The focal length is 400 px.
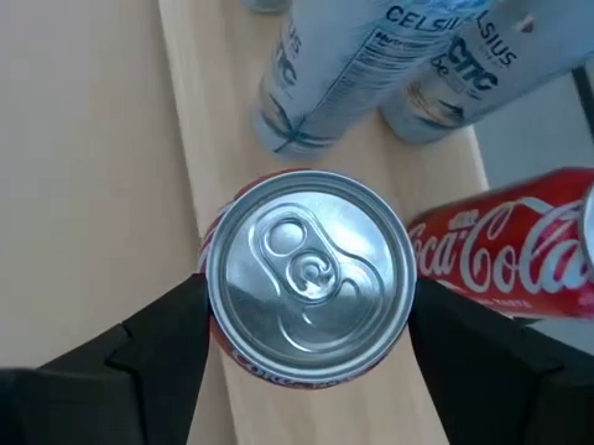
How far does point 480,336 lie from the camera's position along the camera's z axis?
2.93 inches

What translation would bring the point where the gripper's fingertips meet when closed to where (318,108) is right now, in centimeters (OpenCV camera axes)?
(0.5, -6.8, 6.4)

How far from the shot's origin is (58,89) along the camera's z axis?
25.8 cm

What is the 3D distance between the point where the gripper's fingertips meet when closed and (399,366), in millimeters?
164

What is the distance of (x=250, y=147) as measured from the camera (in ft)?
0.797

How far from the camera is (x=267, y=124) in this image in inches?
8.48

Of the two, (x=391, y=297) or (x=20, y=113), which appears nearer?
(x=391, y=297)

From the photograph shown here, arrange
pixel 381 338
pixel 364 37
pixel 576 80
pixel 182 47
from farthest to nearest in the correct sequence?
1. pixel 576 80
2. pixel 182 47
3. pixel 364 37
4. pixel 381 338

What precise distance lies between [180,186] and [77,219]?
0.224ft

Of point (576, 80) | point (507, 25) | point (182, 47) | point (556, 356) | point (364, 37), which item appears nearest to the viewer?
point (556, 356)

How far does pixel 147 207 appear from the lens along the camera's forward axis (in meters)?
0.259

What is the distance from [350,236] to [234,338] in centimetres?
3.7

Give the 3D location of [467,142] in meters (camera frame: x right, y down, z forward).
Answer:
(0.119, -0.056, 0.288)

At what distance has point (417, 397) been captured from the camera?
24.7cm

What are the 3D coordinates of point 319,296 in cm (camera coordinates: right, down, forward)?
(0.5, 1.8, 9.7)

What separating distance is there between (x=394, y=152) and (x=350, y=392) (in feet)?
0.504

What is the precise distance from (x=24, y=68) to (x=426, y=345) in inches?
11.68

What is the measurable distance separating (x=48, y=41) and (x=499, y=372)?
318 millimetres

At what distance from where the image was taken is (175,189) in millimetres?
266

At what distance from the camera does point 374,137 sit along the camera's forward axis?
10.51 inches

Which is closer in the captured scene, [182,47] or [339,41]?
[339,41]

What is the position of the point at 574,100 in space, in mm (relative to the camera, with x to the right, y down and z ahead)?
(1033, -455, 1549)

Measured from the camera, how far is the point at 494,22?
0.172 m

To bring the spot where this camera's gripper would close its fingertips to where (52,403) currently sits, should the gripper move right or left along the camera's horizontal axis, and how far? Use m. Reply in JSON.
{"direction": "left", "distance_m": 0.029}

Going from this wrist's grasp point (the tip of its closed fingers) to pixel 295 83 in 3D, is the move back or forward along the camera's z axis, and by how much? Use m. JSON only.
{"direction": "forward", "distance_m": 0.058}

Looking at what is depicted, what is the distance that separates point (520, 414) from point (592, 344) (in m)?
1.661

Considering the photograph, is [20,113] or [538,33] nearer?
[538,33]
